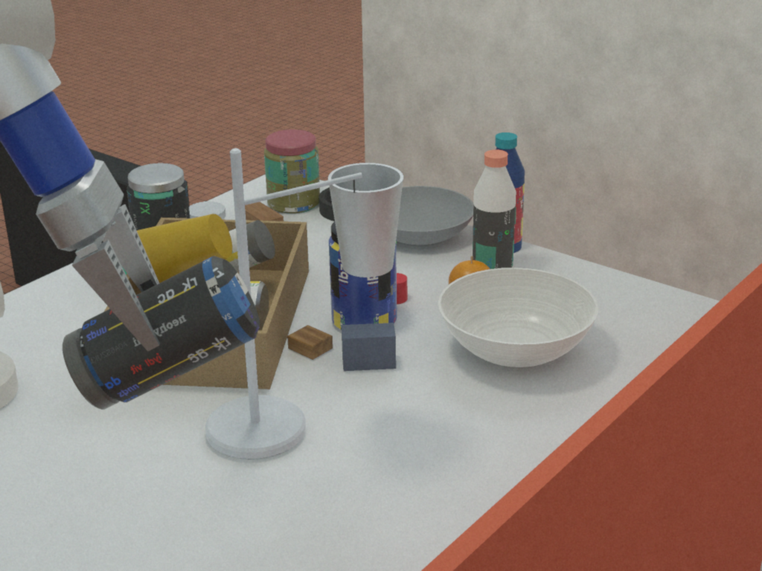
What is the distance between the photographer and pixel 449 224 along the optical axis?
180.9 cm

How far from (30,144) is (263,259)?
0.740m

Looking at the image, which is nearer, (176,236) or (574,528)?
(574,528)

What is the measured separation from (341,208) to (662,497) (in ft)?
1.513

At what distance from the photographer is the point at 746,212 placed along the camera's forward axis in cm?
179.7

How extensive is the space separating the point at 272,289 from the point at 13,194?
1.766 m

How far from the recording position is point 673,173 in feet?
6.062

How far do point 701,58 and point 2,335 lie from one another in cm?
102.4

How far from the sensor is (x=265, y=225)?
1.612 metres

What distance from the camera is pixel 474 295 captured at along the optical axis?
154.8cm

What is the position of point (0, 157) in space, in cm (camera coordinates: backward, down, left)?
(-316.6, -32.9, 97.5)

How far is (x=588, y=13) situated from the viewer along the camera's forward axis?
183.4 cm

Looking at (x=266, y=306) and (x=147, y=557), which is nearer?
(x=147, y=557)

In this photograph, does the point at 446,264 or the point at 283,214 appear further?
the point at 283,214

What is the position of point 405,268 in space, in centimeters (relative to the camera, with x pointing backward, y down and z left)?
(-170.1, -2.4, -3.3)

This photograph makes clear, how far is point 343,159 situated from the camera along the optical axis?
162.42 inches

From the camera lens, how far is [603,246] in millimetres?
1976
